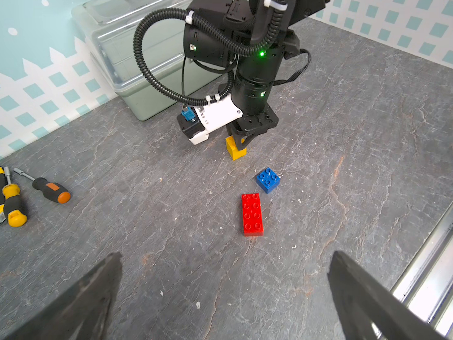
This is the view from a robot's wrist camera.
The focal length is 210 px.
How far do the arm's fingertips sit from the blue square lego brick seen at (268, 179)? Reply in plain English. I'd put it at 29.3cm.
side-to-side offset of the yellow brick seen at (236, 153) from fingertips
Reply in plain English. 2.7cm right, approximately.
How far must the end effector move forward until its tips are level with the yellow brick seen at (236, 153)? Reply in plain English. Approx. 30.8cm.
